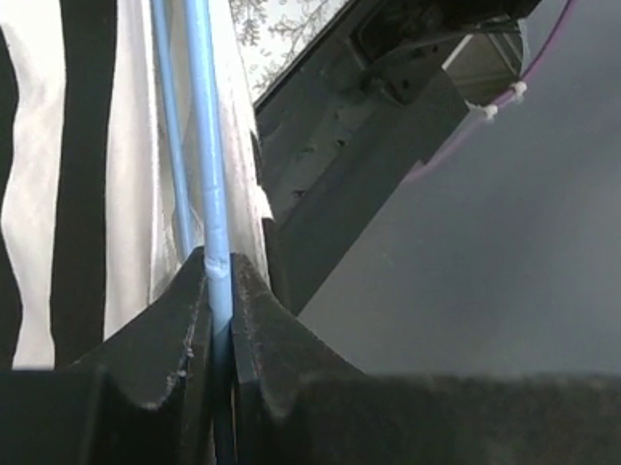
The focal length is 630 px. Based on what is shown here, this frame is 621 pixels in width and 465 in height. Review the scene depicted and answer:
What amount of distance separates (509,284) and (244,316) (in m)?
0.488

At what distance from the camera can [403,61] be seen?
18.22 inches

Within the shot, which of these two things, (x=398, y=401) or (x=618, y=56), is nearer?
(x=398, y=401)

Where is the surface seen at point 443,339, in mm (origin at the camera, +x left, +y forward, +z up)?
(-103, 519, -83)

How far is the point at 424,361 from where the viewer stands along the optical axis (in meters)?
0.510

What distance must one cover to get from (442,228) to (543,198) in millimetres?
118

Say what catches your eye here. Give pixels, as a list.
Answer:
- hanger (198, 39)

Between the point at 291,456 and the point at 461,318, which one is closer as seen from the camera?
the point at 291,456

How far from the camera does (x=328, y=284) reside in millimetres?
454

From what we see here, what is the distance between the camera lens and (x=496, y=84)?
1.727ft

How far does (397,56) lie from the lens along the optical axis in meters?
0.459

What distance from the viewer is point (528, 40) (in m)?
0.545

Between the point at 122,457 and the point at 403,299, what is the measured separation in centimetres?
46.2

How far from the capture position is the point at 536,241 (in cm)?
57.0

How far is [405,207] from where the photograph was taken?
1.598 feet

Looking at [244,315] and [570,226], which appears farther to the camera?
[570,226]

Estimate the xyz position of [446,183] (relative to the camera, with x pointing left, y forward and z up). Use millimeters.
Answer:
(-105, 508, 39)

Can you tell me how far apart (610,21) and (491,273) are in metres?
0.267
